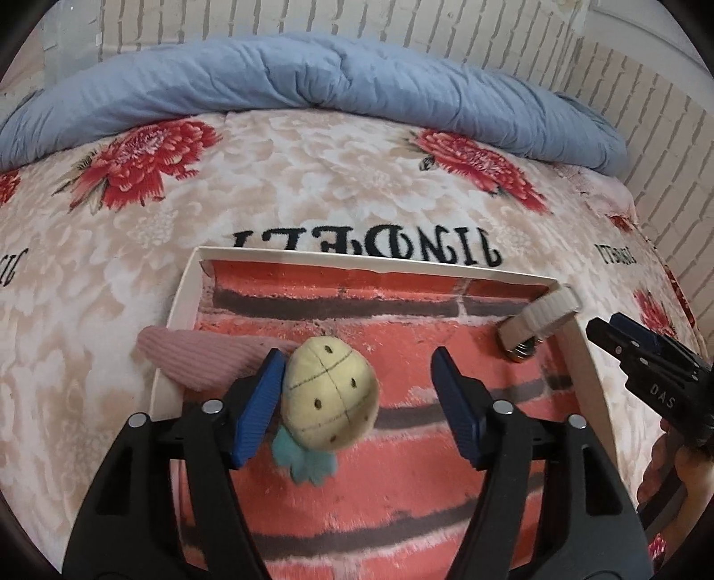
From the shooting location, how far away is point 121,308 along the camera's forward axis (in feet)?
0.50

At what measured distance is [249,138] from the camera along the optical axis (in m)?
0.33

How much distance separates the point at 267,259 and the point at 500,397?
197mm

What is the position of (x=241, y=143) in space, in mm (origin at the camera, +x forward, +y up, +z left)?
(322, 194, 159)

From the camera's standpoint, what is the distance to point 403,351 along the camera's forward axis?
0.610 feet

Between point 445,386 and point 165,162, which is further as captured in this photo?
point 165,162

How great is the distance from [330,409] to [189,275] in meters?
0.12

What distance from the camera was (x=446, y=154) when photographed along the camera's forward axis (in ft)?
1.40

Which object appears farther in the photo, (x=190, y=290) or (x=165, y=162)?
(x=165, y=162)

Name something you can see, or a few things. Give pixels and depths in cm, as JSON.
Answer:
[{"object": "floral beige-and-red plush blanket", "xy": [312, 188], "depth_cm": 27.8}]

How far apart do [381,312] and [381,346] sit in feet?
0.09

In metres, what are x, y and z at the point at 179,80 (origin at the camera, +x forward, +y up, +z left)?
(0.306, 0.358, 0.311)

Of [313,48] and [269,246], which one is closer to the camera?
[269,246]

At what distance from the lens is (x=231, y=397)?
7.9cm

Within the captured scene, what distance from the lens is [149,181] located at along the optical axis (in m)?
0.25

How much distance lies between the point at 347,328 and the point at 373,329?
1.9cm

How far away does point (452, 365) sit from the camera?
0.10m

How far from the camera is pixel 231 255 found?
172 millimetres
